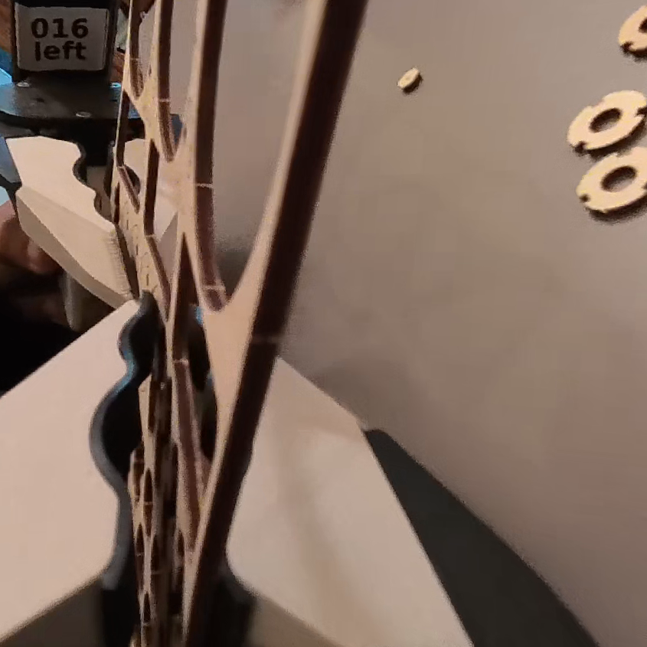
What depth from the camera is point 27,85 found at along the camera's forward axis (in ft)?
0.830

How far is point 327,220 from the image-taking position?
248 millimetres

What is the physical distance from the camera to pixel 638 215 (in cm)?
16.8

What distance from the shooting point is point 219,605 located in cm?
7.3

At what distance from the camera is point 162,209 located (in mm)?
184

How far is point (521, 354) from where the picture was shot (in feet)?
0.543

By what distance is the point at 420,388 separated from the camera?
0.583 feet

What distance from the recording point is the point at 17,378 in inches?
12.79

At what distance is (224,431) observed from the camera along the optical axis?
0.212 ft
